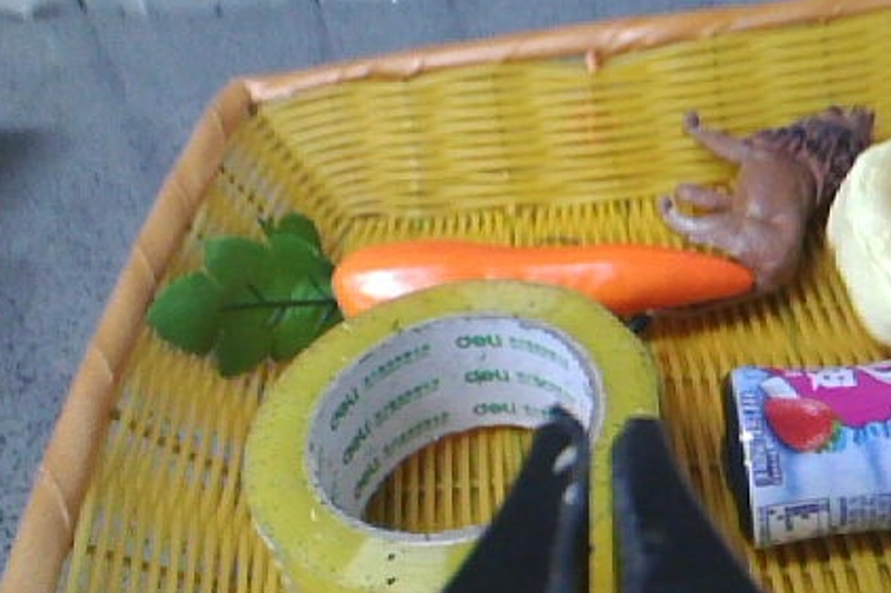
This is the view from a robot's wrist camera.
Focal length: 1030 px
To turn away from the green leaf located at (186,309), should the wrist camera pan right or left?
A: right
B: left
A
Was the camera aimed too far right to have the green leaf centred?
A: no
B: yes
B
